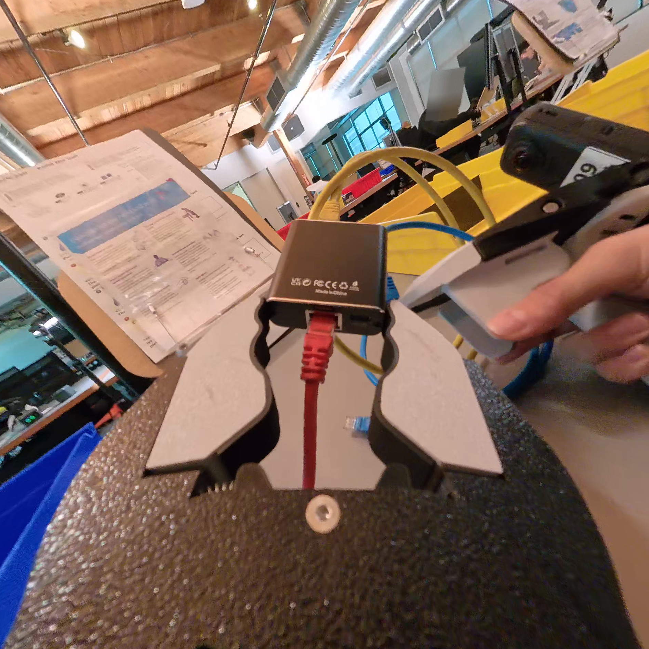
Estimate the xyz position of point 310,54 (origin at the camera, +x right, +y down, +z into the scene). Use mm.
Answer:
(-207, -3943, 4024)

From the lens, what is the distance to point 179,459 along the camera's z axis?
0.201 feet

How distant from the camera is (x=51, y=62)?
114.34 inches

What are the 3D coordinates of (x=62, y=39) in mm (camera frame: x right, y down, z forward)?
(-2607, -2830, 2739)

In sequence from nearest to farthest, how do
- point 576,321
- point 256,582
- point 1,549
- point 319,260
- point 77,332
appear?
1. point 256,582
2. point 319,260
3. point 576,321
4. point 1,549
5. point 77,332

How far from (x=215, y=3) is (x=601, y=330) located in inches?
212.12

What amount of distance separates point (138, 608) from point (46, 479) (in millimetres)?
422

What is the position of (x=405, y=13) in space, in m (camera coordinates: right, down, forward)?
(1.411, -5.483, 4.853)

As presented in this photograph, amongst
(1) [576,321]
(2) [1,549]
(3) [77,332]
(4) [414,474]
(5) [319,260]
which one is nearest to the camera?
(4) [414,474]

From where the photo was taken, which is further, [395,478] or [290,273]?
[290,273]

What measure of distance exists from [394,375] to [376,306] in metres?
0.038

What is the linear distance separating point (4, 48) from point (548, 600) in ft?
15.612

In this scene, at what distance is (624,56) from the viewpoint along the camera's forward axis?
13.185 feet

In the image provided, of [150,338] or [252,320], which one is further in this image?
[150,338]

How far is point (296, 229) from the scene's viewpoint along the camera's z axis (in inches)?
5.60

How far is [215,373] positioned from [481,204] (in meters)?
0.202

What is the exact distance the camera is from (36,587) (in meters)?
0.044

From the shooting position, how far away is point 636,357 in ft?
0.443

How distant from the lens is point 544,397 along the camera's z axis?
0.182m

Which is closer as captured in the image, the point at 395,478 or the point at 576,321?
the point at 395,478

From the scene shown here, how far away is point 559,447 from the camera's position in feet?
0.509

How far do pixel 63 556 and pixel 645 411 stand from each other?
0.239m

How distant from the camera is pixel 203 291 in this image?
46.5 cm
